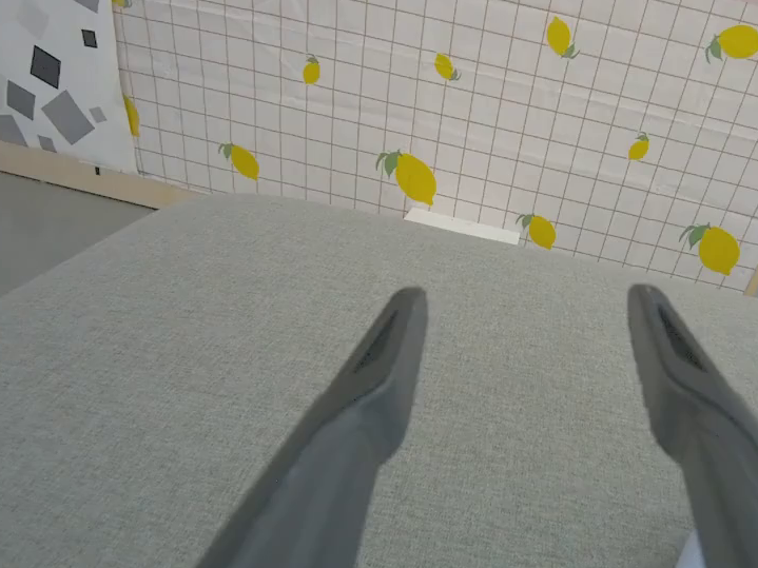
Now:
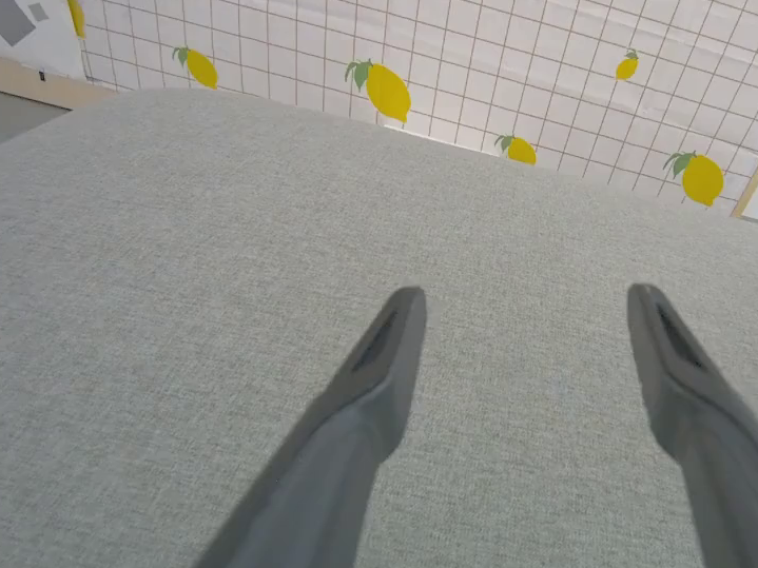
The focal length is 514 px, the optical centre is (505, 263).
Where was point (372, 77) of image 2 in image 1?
[401, 165]
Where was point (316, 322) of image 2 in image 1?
hidden
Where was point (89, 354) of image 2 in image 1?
[170, 457]
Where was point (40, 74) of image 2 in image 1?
[96, 169]
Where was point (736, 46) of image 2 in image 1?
[742, 126]
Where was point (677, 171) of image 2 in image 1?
[693, 242]
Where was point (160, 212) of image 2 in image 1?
[225, 319]
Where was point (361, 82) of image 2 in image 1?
[390, 170]
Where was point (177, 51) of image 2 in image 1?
[222, 146]
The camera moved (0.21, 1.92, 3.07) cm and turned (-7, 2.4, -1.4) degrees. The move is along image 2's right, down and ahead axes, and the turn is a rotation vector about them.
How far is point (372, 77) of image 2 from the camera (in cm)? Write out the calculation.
Same point in image 1: (401, 165)
Lens distortion: small
Corrected for the turn = (401, 165) rotated by (7, -2.4, 1.4) degrees = (378, 94)
Disparity in y = 94 - 77 = 17 px
Pixels from centre = 94 - 263 = -169 px
Depth = (focal length * move down - pixels from centre * move ahead) / disparity = (514 * 1.92 - (-169) * 3.07) / 17 = (986.88 - (-518.83)) / 17 = 1505.71 / 17 = 88.6 cm
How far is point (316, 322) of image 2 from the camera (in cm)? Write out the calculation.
Same point in image 1: hidden, so can't triangulate
Depth by eye ≈ 22.8 cm
